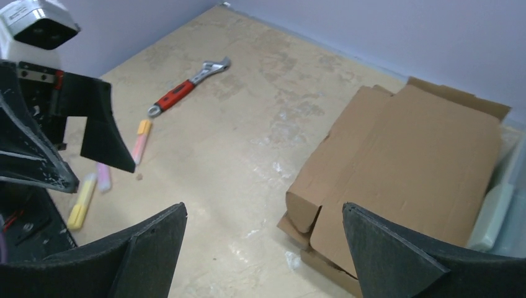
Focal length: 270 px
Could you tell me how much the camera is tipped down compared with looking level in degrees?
approximately 54 degrees
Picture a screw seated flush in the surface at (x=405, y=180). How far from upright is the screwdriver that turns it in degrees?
approximately 3 degrees
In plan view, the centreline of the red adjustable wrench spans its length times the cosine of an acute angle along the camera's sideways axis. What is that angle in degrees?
approximately 43 degrees
